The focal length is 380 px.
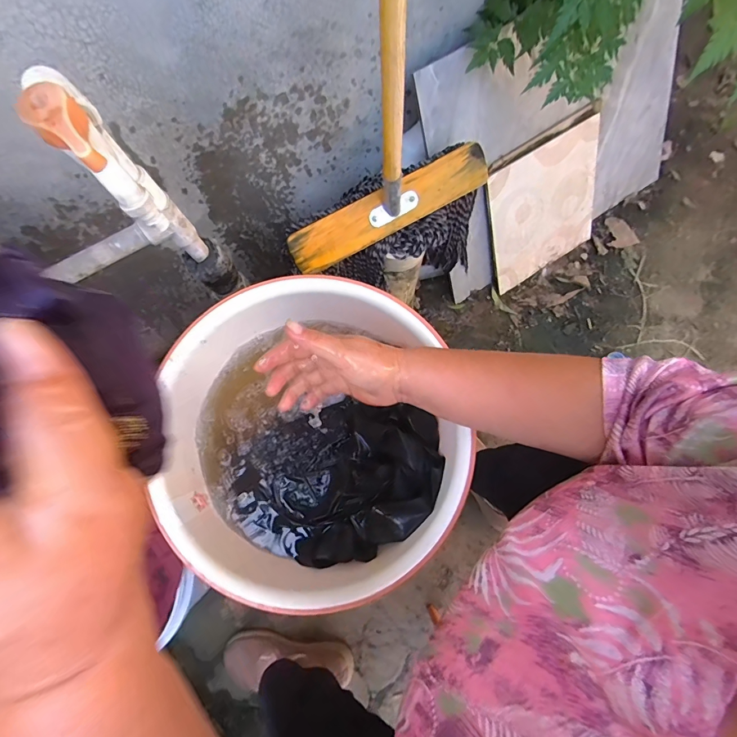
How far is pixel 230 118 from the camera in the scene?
20.52 inches

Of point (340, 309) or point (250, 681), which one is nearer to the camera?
point (340, 309)

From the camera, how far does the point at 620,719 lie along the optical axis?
18.1cm

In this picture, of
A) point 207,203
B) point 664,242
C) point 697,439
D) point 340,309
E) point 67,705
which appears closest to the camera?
point 67,705

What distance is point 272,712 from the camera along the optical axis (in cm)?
54.9

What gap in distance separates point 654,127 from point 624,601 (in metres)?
1.17

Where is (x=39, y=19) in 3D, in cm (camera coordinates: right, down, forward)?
(-29.0, -30.7, 33.4)

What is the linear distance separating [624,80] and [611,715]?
1.11 metres

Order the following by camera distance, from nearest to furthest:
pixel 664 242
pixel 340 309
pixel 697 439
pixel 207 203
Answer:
pixel 697 439
pixel 340 309
pixel 207 203
pixel 664 242

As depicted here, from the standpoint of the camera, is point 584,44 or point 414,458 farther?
point 584,44

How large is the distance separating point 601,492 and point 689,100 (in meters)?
1.32

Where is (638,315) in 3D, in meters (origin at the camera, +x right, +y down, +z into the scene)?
(0.671, -0.131, 0.943)

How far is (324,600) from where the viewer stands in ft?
1.33

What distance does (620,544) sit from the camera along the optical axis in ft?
0.79

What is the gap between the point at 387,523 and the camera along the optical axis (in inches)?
17.68

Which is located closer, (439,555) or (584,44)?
(584,44)

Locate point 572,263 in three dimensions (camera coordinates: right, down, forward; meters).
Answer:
(0.523, -0.269, 0.974)

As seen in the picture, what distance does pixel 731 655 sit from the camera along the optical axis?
17.5 centimetres

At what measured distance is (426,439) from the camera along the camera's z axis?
0.47m

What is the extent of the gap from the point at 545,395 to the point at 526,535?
111mm

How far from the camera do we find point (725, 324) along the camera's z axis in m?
0.92

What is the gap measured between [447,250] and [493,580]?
2.227ft

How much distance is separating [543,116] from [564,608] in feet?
2.78
